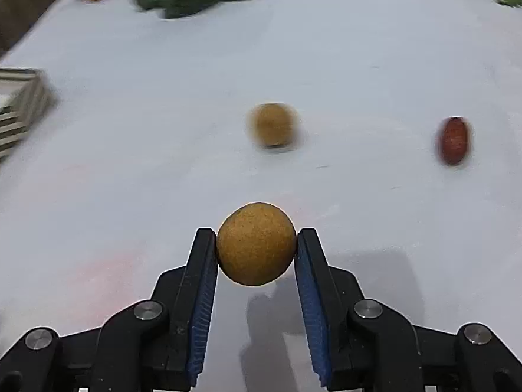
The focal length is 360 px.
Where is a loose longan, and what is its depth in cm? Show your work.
Pixel: (274, 123)
Edges: (272, 102), (274, 148)
Size in pixels = sqrt((274 - 272)^2 + (148 - 102)^2) = 46 px
Physical size: about 2.6 cm
Distance = focal length * physical size / size in pixels = 360 * 2.6 / 46 = 20.3 cm
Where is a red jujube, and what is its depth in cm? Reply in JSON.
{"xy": [453, 139], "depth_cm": 17.1}
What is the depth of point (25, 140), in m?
0.269
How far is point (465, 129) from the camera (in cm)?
17.2
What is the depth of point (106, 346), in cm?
6.4
